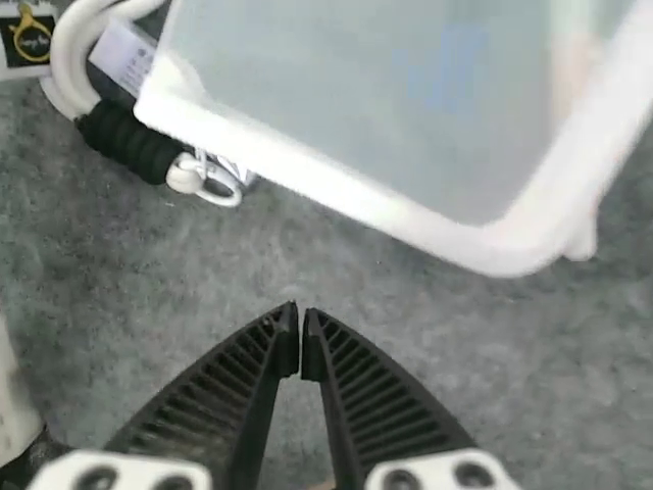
Could you estimate how far the point at (182, 320) is from the camera in mm? Roughly is fine. 183 millimetres
Give the depth of the point at (224, 132) relative to the camera. I need it in mm. Roughly is fine. 153 millimetres
depth of the point at (402, 32)
I need it in mm. Roughly is fine. 147 millimetres
What's the distance to the point at (470, 420) from the camera position in mm? Roughly is fine. 189 millimetres
Of the two, the point at (585, 147) and the point at (81, 426), which one is farther back? The point at (81, 426)
Could you work out the distance between the point at (402, 32) and the point at (224, 132) in mm? Roughly is fine. 66 millimetres
